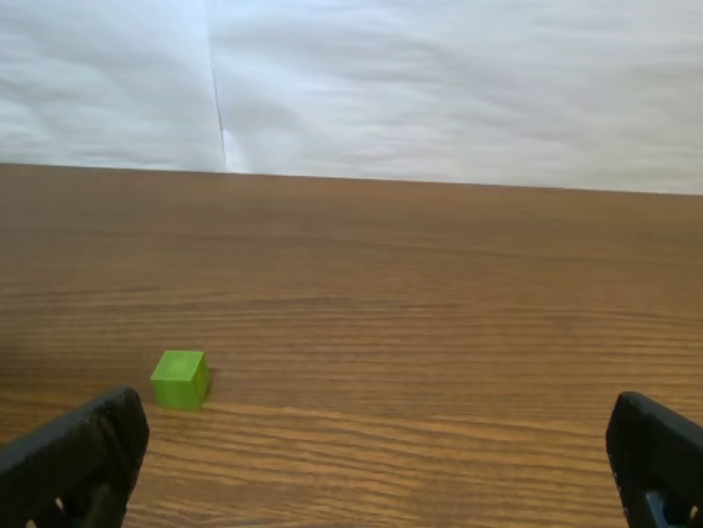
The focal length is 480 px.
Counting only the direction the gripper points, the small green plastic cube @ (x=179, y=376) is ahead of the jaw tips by 15.6 centimeters.
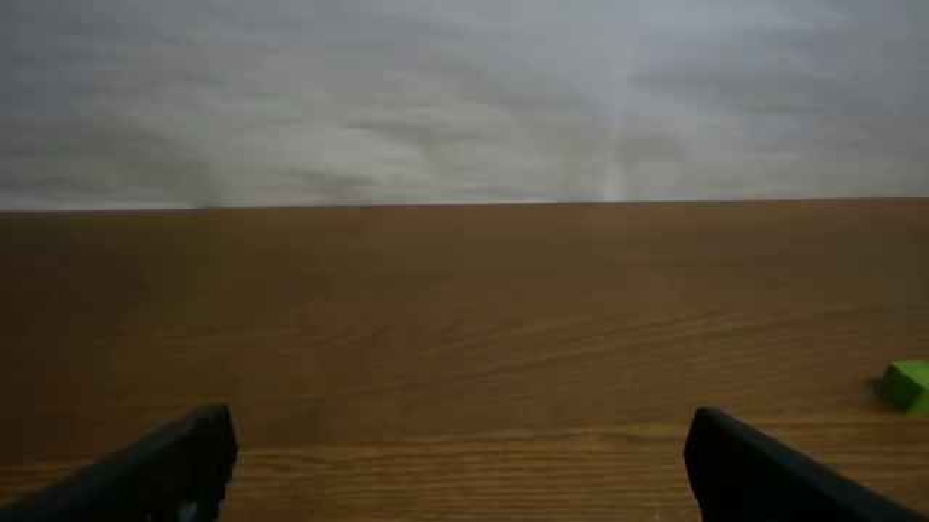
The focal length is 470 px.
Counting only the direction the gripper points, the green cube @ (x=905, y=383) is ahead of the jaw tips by 20.7 centimeters.
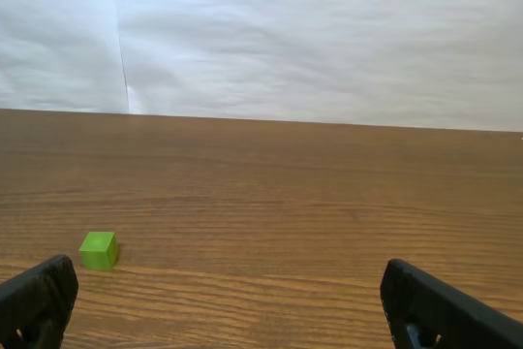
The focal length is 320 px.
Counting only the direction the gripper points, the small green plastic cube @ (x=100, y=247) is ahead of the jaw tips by 15.7 centimeters.
